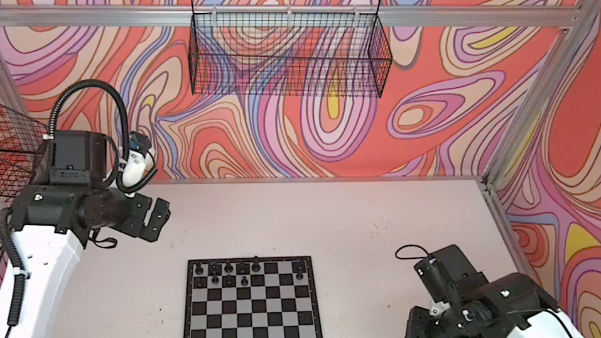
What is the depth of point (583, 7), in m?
0.910
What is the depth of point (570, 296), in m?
0.983
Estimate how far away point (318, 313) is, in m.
0.972
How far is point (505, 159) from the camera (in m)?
1.214
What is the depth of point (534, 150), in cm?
111.1
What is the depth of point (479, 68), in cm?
104.6
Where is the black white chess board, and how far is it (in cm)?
(247, 319), 95.6 cm
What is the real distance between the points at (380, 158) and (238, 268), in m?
0.510
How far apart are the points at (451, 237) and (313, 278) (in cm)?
37.2
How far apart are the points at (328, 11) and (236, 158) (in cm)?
44.4
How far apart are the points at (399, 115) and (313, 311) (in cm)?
54.1
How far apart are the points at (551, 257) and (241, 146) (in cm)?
77.6
